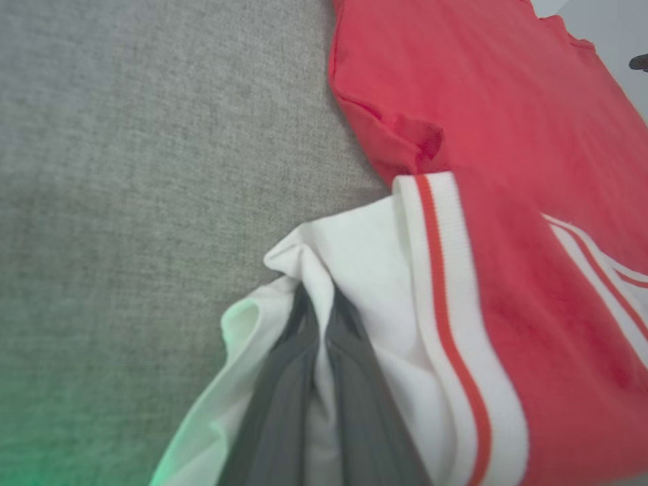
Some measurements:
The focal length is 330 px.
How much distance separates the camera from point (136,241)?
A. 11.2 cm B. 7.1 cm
B
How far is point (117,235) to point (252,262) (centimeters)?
2.9 cm
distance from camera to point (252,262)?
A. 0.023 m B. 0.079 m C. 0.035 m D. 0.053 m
B
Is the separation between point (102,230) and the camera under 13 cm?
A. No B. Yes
B
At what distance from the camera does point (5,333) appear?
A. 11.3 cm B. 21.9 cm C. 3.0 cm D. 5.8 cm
D
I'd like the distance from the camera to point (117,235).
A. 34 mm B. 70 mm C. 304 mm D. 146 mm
B
